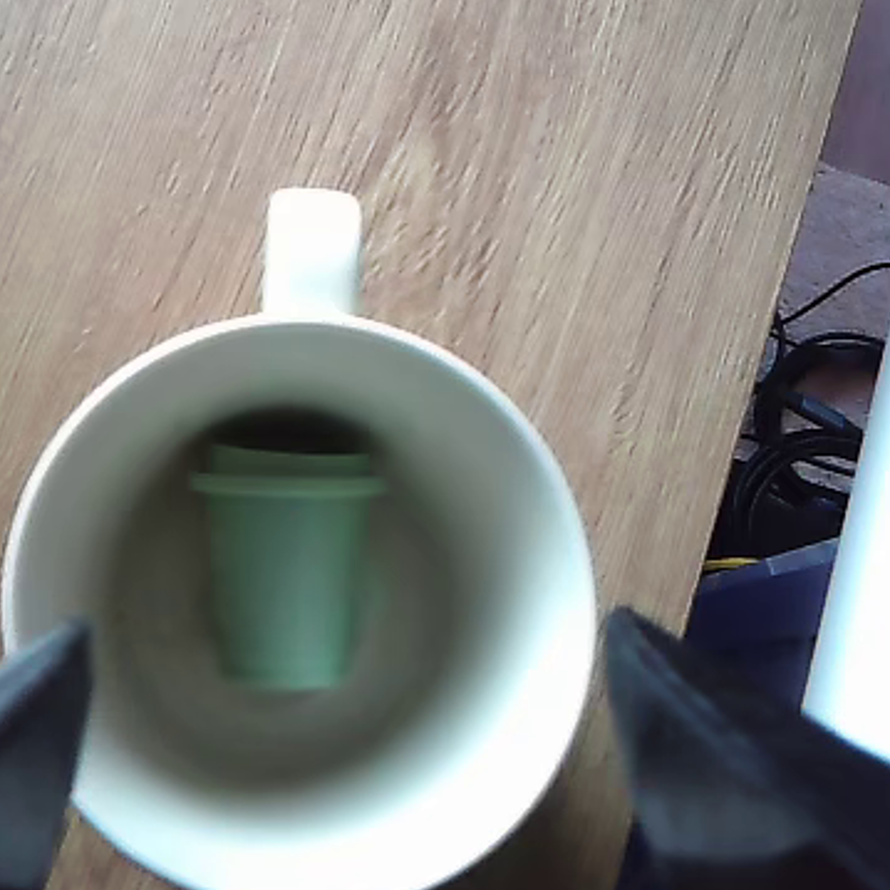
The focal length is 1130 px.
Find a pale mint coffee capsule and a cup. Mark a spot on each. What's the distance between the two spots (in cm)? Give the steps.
Pale mint coffee capsule: at (286, 576), depth ≈ 20.3 cm
Cup: at (511, 514), depth ≈ 17.5 cm
Difference across the image ≈ 3.8 cm
Depth difference = 20.3 - 17.5 = 2.8 cm
Straight-line distance = √(difference across the image² + depth difference²) = √(3.8² + 2.8²) = 4.7 cm
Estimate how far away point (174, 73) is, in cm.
25.4
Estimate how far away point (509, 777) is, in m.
0.158
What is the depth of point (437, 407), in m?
0.176
